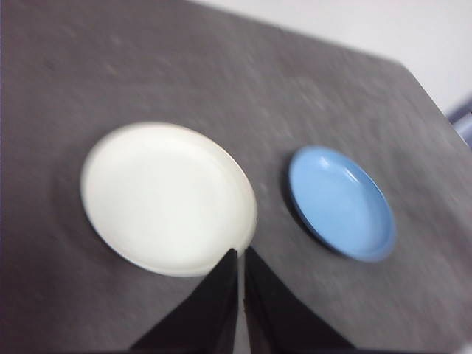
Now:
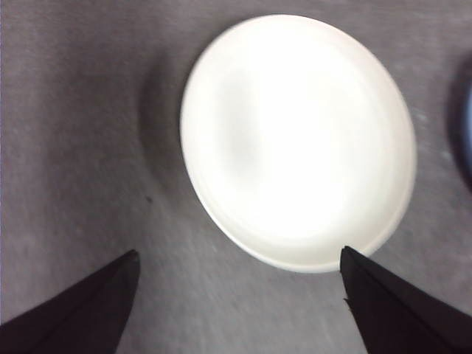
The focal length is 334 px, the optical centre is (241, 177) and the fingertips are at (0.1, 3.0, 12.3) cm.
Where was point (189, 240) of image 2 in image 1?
[85, 266]
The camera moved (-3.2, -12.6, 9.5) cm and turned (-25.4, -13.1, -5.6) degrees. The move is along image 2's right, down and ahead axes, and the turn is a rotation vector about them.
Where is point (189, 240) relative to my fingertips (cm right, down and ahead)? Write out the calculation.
Match in image 1: (85, 266)
Lens distortion: small
Without the rotation = (85, 266) rotated by (25.4, 13.1, 5.6) degrees = (172, 103)
Shift in y = 103 − 240 = -137 px
Pixels from centre = 103 − 177 = -74 px
Depth = (focal length × move down − pixels from centre × move ahead) / shift = (334 × (-12.6) − (-74) × 9.5) / (-137) = (-4208.4 − (-703)) / (-137) = -3505.4 / (-137) = 25.6 cm
Right of the camera = (x − centre x) × depth / focal length = (189 − 241) × 25.6 / 334 = -4.0 cm
Down from the camera = (y − centre y) × depth / focal length = (240 − 177) × 25.6 / 334 = 4.8 cm
Offset = (right, down, depth) − fingertips = (-4.0, 4.8, 25.6) − (0.1, 3.0, 12.3) = (-4.1, 1.8, 13.3) cm
Between the fingers? no
